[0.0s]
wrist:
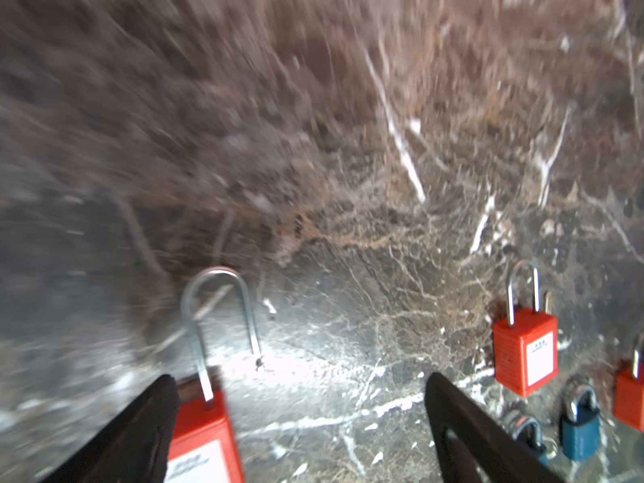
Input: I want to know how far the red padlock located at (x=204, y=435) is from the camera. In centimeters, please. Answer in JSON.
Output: {"result_cm": 11.6}
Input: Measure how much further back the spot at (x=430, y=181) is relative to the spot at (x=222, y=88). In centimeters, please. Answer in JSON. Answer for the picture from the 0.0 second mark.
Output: {"result_cm": 5.6}
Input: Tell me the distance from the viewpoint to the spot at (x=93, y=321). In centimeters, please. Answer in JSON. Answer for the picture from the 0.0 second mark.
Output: {"result_cm": 10.7}
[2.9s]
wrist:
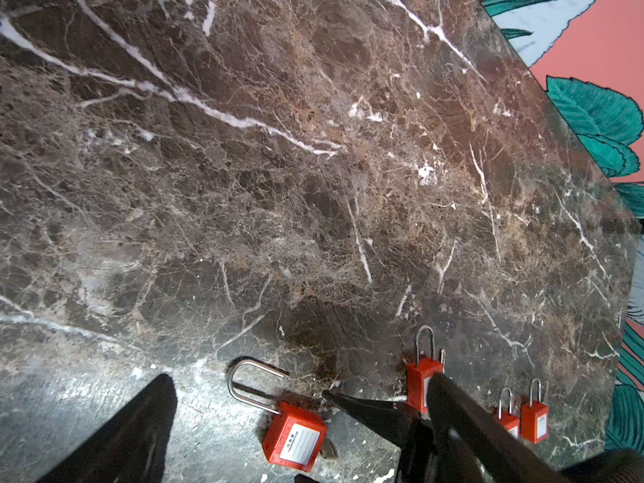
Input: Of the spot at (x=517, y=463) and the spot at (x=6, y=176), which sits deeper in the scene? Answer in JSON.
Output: {"result": "spot at (x=6, y=176)"}
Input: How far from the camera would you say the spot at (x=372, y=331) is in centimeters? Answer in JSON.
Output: {"result_cm": 30.2}
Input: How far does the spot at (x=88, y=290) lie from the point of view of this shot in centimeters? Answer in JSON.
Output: {"result_cm": 17.1}
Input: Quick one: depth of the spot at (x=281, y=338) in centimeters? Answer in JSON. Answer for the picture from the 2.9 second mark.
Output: {"result_cm": 24.8}
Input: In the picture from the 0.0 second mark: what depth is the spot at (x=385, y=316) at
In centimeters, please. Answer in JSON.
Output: {"result_cm": 17.1}
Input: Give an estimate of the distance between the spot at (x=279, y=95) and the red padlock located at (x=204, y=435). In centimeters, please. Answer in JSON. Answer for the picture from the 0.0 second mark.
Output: {"result_cm": 14.7}
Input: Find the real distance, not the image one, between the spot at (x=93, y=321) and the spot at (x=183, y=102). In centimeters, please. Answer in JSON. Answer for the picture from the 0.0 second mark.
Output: {"result_cm": 9.4}
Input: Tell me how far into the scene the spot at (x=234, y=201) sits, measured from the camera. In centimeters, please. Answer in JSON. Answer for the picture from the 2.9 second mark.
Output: {"result_cm": 22.0}
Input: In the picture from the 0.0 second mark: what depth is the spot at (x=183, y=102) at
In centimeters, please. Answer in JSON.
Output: {"result_cm": 11.0}
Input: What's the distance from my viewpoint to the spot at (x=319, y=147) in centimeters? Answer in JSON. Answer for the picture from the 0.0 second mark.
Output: {"result_cm": 13.8}
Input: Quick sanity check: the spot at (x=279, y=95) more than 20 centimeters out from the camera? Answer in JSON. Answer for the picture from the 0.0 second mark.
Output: {"result": false}
